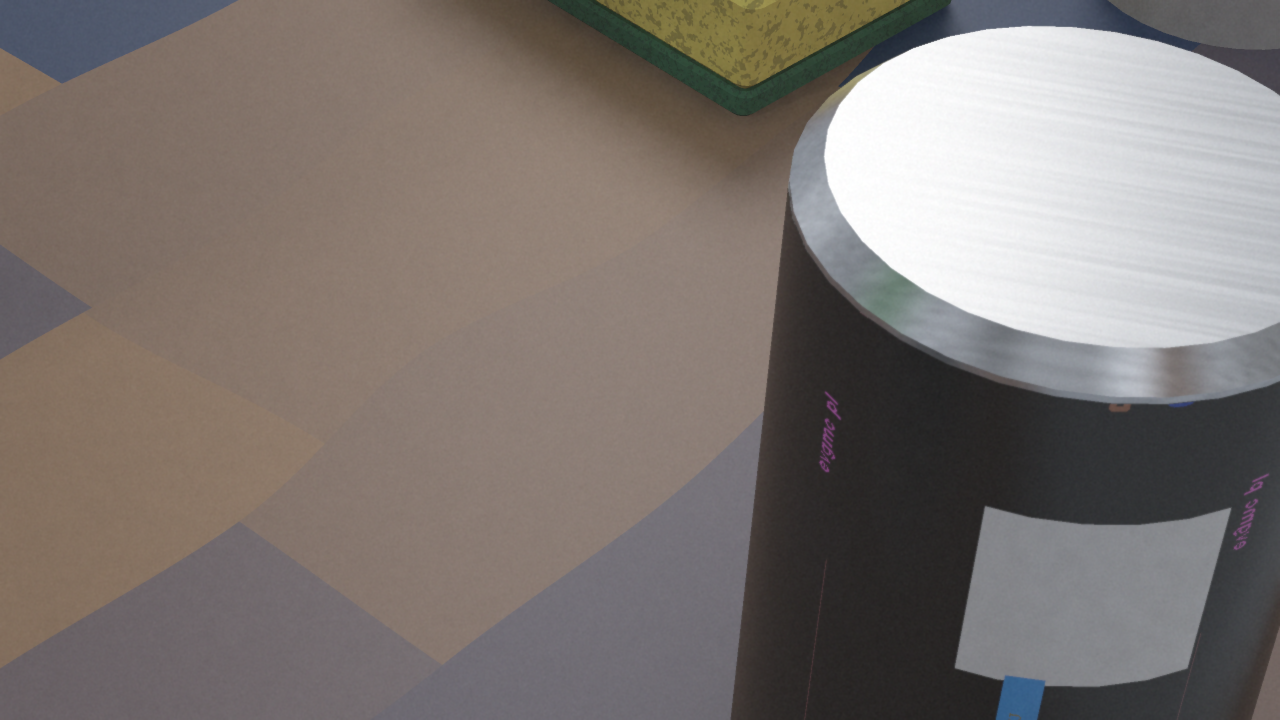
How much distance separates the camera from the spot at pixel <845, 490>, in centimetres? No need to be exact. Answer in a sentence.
I'd say 32 cm.
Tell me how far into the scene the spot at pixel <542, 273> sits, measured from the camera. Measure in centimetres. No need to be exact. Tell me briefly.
48 cm, roughly.
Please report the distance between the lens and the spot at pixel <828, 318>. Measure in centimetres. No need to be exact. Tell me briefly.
Approximately 31 cm.
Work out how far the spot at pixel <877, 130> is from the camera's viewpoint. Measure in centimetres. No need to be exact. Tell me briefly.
33 cm, roughly.
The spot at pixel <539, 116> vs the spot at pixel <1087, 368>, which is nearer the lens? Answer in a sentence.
The spot at pixel <1087, 368> sits closer.
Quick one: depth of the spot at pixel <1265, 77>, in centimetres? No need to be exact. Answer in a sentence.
Its depth is about 54 cm.
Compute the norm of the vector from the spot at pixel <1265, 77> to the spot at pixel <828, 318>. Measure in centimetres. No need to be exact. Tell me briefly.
25 cm
